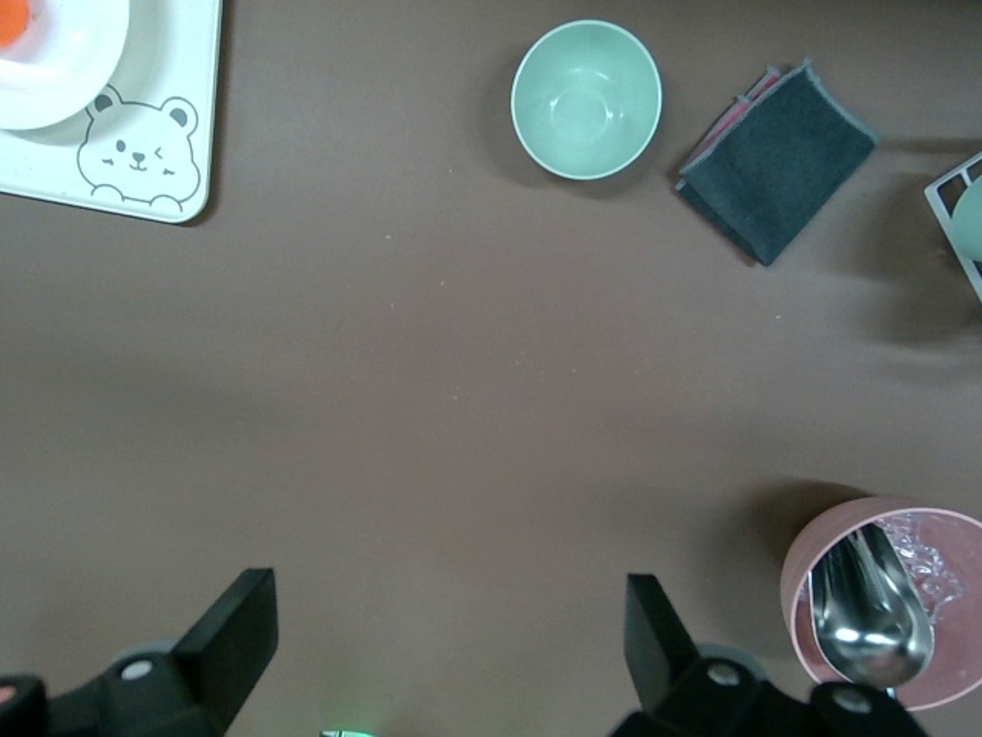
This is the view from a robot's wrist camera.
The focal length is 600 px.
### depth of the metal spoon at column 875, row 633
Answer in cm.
Relative to the camera, the metal spoon at column 875, row 633 sits at a depth of 53.8 cm.

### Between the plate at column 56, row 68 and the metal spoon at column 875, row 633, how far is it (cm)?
distance from the metal spoon at column 875, row 633 to the plate at column 56, row 68 is roughly 90.1 cm

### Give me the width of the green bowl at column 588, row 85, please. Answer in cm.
Measured across, the green bowl at column 588, row 85 comes to 12.3 cm.

